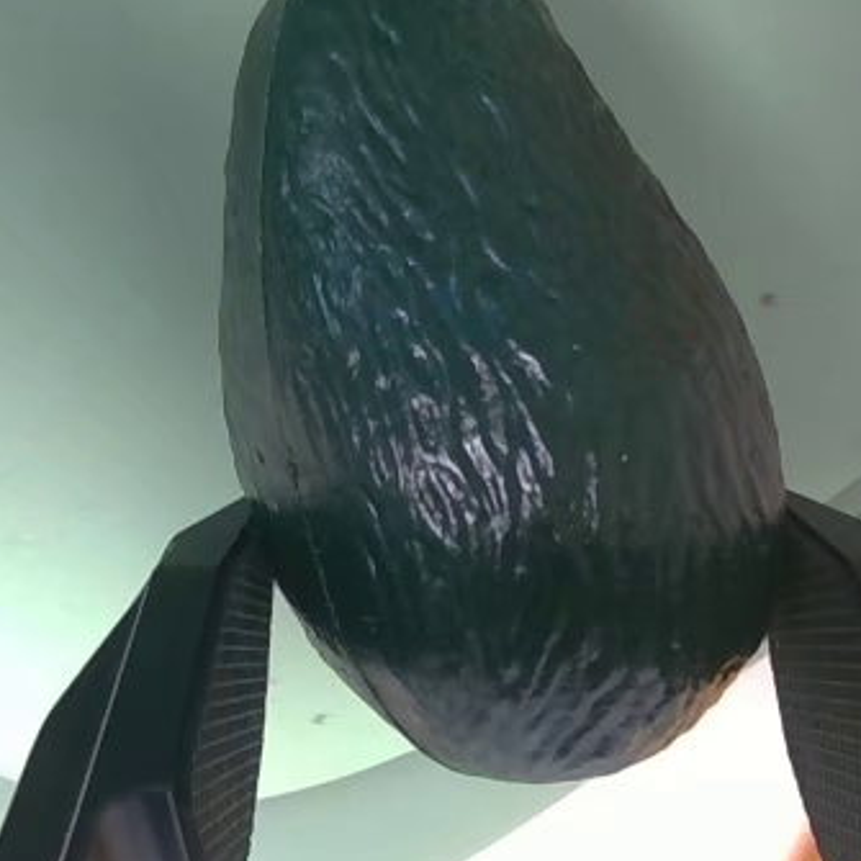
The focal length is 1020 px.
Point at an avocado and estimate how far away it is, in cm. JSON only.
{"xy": [505, 425], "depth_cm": 9.4}
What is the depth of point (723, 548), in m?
0.10
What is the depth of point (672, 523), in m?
0.10
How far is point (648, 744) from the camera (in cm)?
11.0
